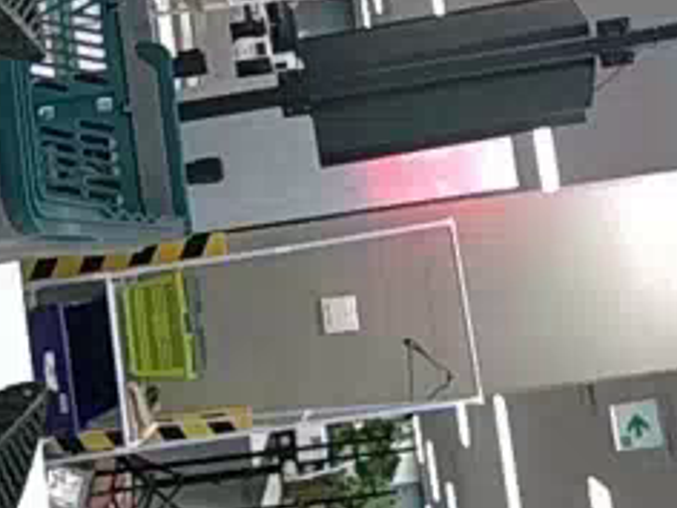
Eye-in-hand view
In this image, the depth of the spot at pixel column 403, row 320 is roughly 2.2 m.
The spot at pixel column 517, row 340 sits 2.2 m from the camera.
Taking the spot at pixel column 437, row 124 as the reference, the spot at pixel column 222, row 208 is farther away by 0.7 m.
In the comparison between the spot at pixel column 451, row 477 and the spot at pixel column 113, row 113, the closer to the camera is the spot at pixel column 113, row 113.
The range from the camera to the spot at pixel column 411, row 325 is 2.2 m.
The distance separating the spot at pixel column 437, row 124 and the spot at pixel column 451, row 477 is roughly 4.3 m.
